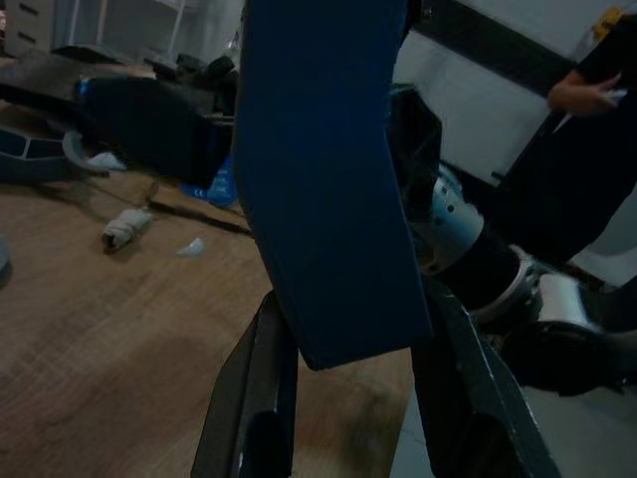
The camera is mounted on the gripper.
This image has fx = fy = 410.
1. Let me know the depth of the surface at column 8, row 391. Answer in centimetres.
It's 23.2 centimetres away.
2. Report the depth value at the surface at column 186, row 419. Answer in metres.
Approximately 0.260 metres.
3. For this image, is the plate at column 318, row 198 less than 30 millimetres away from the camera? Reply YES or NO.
NO.
